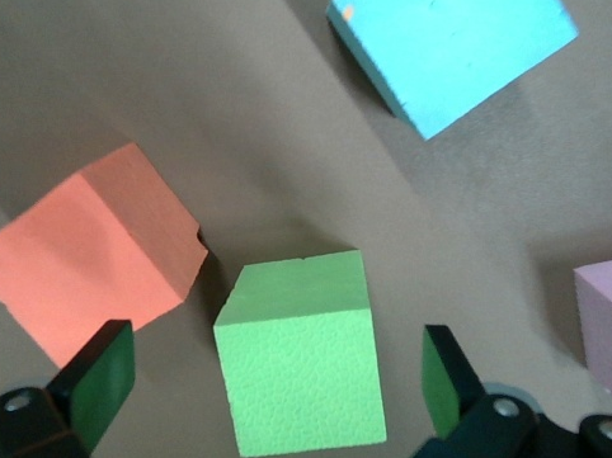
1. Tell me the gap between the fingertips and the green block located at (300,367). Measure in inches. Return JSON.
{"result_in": 0.8}
